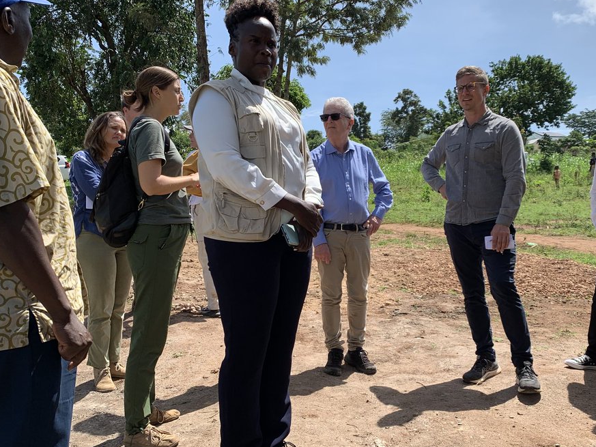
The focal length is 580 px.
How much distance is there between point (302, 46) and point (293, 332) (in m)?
12.5

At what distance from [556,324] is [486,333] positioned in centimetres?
242

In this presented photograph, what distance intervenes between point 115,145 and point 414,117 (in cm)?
6998

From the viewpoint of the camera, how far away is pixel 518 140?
3.94m

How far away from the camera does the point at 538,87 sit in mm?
52906

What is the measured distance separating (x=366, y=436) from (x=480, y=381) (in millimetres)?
1244

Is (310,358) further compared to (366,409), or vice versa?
(310,358)

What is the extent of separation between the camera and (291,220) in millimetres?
2479

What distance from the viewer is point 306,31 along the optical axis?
14.3 meters

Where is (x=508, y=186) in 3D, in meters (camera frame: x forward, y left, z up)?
(3.88, -1.44, 0.25)

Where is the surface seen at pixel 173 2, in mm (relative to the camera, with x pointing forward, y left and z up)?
(15387, 3180, 5694)

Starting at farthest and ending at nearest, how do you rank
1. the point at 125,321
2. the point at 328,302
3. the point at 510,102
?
the point at 510,102 → the point at 125,321 → the point at 328,302

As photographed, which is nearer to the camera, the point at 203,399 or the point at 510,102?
the point at 203,399

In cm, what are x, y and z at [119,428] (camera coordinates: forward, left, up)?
(371, 113, -131)

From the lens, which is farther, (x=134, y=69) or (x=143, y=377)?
(x=134, y=69)

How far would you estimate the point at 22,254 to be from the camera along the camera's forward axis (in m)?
1.65

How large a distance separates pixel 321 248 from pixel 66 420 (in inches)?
110

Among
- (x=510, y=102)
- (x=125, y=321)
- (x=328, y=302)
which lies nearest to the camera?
(x=328, y=302)

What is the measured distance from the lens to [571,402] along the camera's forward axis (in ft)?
12.2

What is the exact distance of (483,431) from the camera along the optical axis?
10.8 ft

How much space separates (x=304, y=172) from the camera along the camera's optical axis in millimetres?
2672

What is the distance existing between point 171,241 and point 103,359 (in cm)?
168

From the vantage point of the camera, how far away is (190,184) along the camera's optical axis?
322 centimetres
